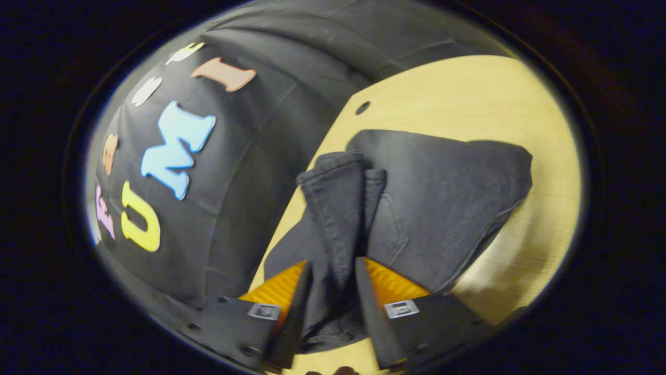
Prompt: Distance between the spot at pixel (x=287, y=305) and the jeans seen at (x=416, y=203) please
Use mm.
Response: distance from the spot at pixel (x=287, y=305) to the jeans seen at (x=416, y=203) is roughly 109 mm

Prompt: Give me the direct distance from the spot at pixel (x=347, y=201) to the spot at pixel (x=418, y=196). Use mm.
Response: From the spot at pixel (x=347, y=201) to the spot at pixel (x=418, y=196) it is 54 mm.

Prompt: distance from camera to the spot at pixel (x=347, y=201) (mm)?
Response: The spot at pixel (x=347, y=201) has a depth from the camera of 127 mm.

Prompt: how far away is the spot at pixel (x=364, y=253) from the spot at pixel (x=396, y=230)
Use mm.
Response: The spot at pixel (x=396, y=230) and the spot at pixel (x=364, y=253) are 35 mm apart.

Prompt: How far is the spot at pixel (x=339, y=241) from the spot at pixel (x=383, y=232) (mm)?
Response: The distance separating the spot at pixel (x=339, y=241) and the spot at pixel (x=383, y=232) is roughly 35 mm.

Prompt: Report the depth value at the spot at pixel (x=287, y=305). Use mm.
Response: The spot at pixel (x=287, y=305) lies at roughly 60 mm from the camera.

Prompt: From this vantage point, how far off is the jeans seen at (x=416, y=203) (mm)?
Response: The jeans seen at (x=416, y=203) is at a depth of 109 mm.

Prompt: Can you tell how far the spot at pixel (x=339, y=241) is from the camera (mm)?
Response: The spot at pixel (x=339, y=241) has a depth from the camera of 118 mm.

